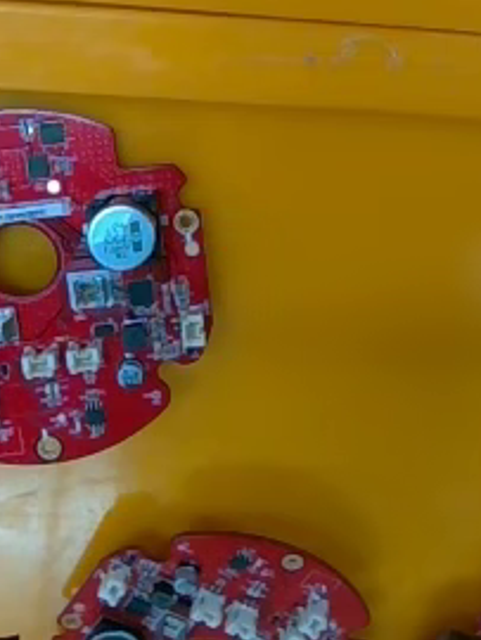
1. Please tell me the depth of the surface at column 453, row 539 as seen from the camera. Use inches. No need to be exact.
Approx. 11 in
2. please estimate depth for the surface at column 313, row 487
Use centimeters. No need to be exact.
Approx. 28 cm
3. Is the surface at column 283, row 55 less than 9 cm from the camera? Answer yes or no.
No
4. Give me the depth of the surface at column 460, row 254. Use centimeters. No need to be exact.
Approx. 25 cm
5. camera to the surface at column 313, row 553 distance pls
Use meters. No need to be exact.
Approx. 0.29 m
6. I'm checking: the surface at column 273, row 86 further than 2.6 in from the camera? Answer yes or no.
Yes
